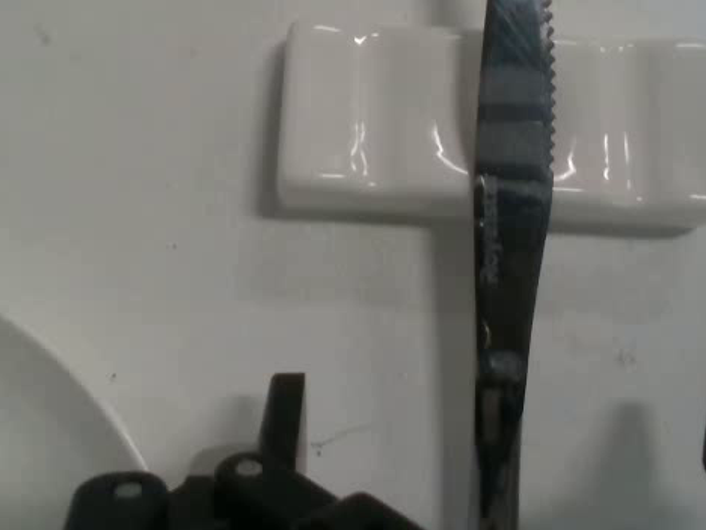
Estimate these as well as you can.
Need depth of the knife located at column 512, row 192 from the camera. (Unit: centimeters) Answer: Looks like 20.1 centimeters.
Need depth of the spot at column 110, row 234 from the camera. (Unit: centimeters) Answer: Looks like 21.4 centimeters.
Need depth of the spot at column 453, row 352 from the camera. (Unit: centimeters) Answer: Looks like 21.6 centimeters.
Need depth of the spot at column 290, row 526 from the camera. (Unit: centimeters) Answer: Looks like 11.6 centimeters.
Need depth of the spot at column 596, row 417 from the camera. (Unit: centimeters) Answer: Looks like 21.6 centimeters.
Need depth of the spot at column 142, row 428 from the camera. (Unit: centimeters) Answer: Looks like 21.0 centimeters.
